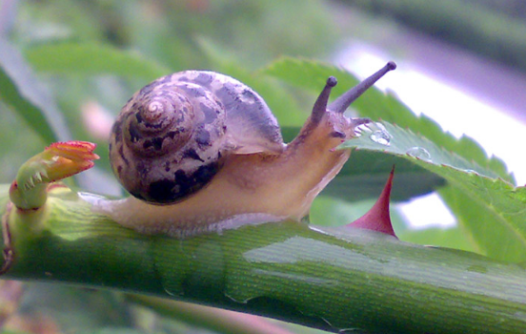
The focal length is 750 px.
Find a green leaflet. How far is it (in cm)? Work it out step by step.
Pixel: (92, 60)
Edges: (26, 52), (171, 72)
Size in the image = √((171 - 26)² + (72 - 52)²) = 146 px
Physical size ≈ 2.3 cm
Depth = focal length · physical size / size in the image = 750 · 2.3 / 146 = 11.8 cm
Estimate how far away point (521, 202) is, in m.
0.068
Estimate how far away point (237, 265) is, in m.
0.067
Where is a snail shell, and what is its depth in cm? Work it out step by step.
Pixel: (188, 134)
Edges: (111, 164), (264, 103)
Size in the image = √((264 - 111)² + (164 - 103)²) = 165 px
Physical size ≈ 1.8 cm
Depth = focal length · physical size / size in the image = 750 · 1.8 / 165 = 8.2 cm
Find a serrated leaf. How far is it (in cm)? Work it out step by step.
Pixel: (382, 109)
Edges: (279, 59), (512, 176)
Size in the image = √((512 - 279)² + (176 - 59)²) = 261 px
Physical size ≈ 3.0 cm
Depth = focal length · physical size / size in the image = 750 · 3.0 / 261 = 8.6 cm
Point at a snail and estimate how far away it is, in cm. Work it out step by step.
Pixel: (220, 154)
Edges: (114, 168), (366, 122)
Size in the image = √((366 - 114)² + (168 - 122)²) = 256 px
Physical size ≈ 2.8 cm
Depth = focal length · physical size / size in the image = 750 · 2.8 / 256 = 8.2 cm
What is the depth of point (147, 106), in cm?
7.8
